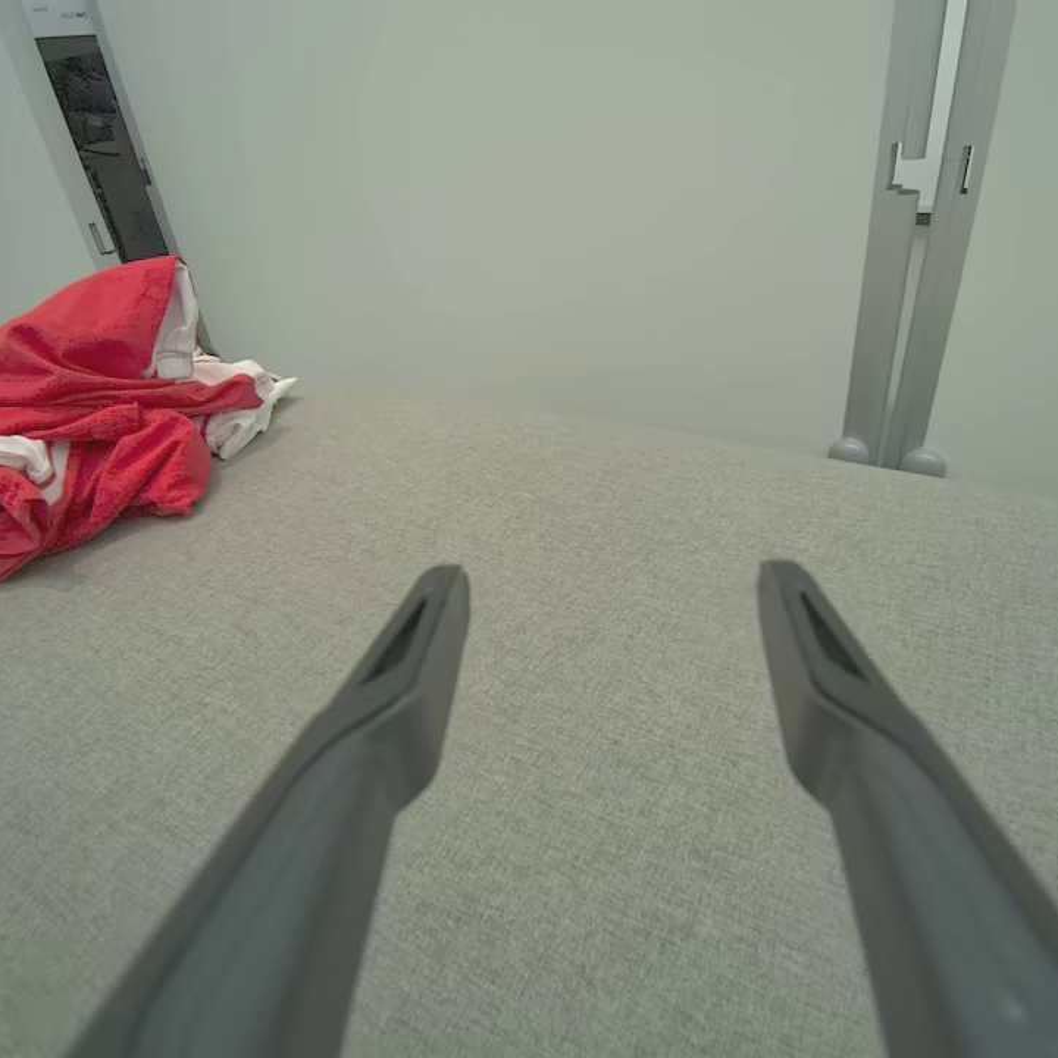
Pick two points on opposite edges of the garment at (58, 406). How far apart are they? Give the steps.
Actual size ≈ 11.6 cm
Endpoints: (6, 323), (127, 516)
Size in pixels = sqrt((127 - 6)^2 + (516 - 323)^2) = 228 px
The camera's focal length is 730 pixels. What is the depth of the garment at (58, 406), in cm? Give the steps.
Distance from the camera = focal length * actual size / size in pixels = 730 * 11.6 / 228 = 37.1 cm
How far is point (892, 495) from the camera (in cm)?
38.7
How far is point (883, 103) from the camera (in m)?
0.562
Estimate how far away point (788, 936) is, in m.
0.195
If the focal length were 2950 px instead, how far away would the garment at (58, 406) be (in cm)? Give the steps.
Distance from the camera = focal length * actual size / size in pixels = 2950 * 11.6 / 228 = 150.1 cm
